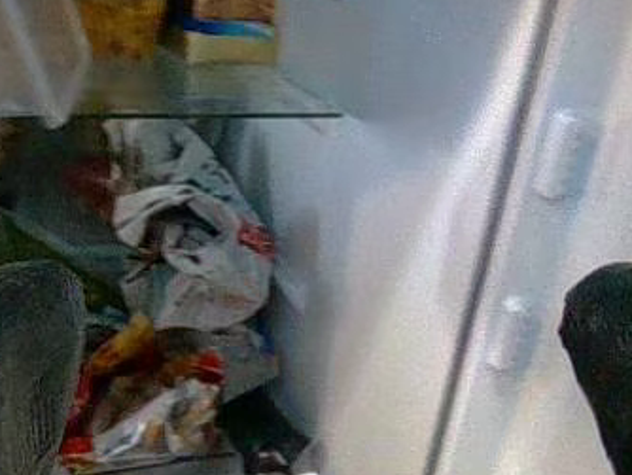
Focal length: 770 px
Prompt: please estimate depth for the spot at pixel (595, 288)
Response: 98 millimeters.

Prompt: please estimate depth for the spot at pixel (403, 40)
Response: 409 millimeters.

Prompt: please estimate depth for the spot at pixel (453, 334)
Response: 388 millimeters.

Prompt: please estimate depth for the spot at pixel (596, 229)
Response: 289 millimeters.

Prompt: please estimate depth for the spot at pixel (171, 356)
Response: 522 millimeters.

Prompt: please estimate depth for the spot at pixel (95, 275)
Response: 545 millimeters.

